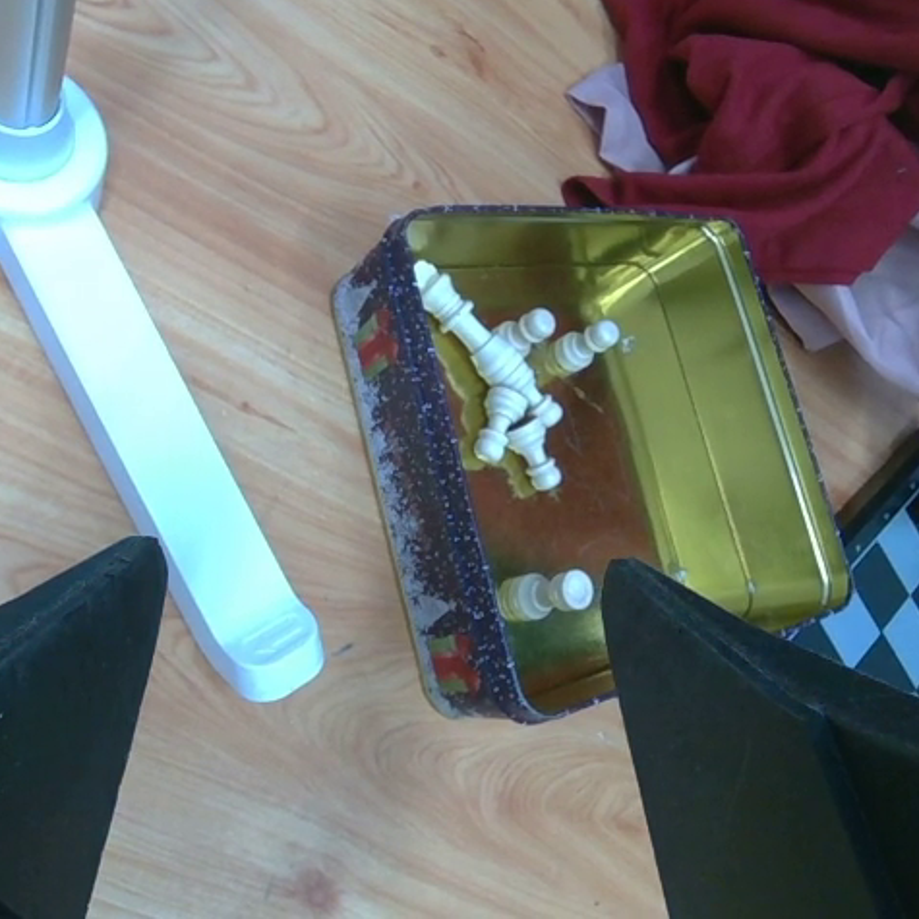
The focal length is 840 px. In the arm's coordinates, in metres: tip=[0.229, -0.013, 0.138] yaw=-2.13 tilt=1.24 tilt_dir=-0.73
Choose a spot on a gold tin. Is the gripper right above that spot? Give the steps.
Gold tin: pixel (691, 492)
Going straight down, the gripper lands at: (215, 634)
Error right in the image ≈ 0.209 m
Error up in the image ≈ 0.079 m
Image right, in the arm's axes = (cos(yaw), sin(yaw)) = (cos(-2.13), sin(-2.13)) = (-0.531, -0.848)
Image up, in the arm's axes = (-sin(yaw), cos(yaw)) = (0.848, -0.531)
Move = error right × image right + error up × image up = 0.209 × (-0.531, -0.848) + 0.079 × (0.848, -0.531) = (-0.044, -0.219) m
Target = tip + move = (0.229, -0.013) + (-0.044, -0.219) = (0.185, -0.232) m
Distance to move = √((-0.044)² + (-0.219)²) = 0.223 m
Lined up (within 0.02 m)? 0.223 ≥ 0.02, so no
